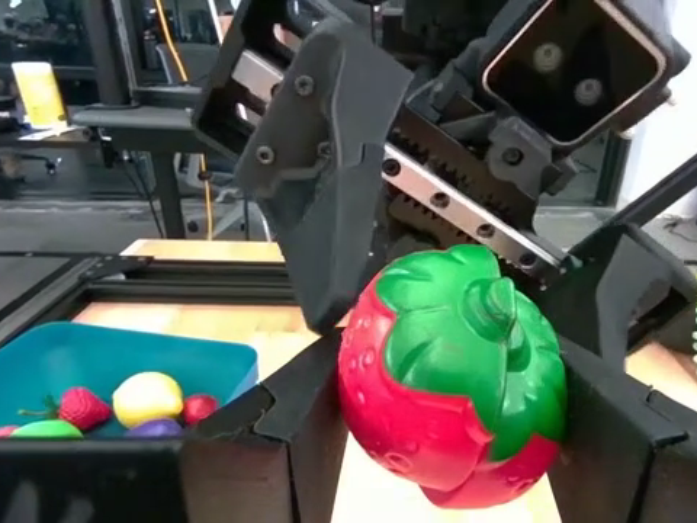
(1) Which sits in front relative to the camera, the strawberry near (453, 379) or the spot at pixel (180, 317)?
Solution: strawberry near (453, 379)
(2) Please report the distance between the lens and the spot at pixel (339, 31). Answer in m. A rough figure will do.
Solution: 0.12
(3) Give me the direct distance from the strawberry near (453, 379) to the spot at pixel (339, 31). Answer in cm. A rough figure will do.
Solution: 9
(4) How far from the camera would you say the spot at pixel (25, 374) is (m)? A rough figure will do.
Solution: 0.38
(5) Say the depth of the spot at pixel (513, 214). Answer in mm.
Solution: 162
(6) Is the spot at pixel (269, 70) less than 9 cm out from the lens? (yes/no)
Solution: no
